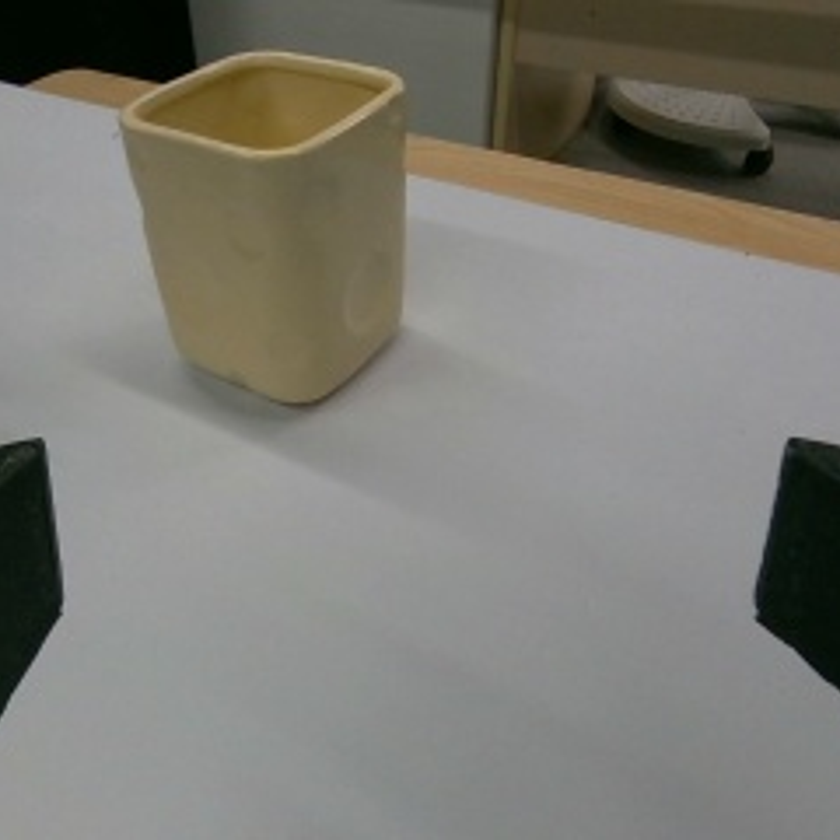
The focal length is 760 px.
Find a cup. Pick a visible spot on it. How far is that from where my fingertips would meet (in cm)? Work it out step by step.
Where the fingertips would meet: at (398, 464), depth ≈ 11.2 cm
Cup: at (285, 113), depth ≈ 30.7 cm
Ahead = object depth - fingertip depth = 30.7 - 11.2 = 19.5 cm
Right of the fingertips ≈ -3.0 cm
Down from the fingertips ≈ -13.0 cm
Distance = sqrt(ahead^2 + right^2 + down^2) = sqrt(19.5^2 + (-3.0)^2 + (-13.0)^2) = 23.6 cm
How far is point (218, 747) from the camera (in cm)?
20.6
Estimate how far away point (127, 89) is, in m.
0.650
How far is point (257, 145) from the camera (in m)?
0.316
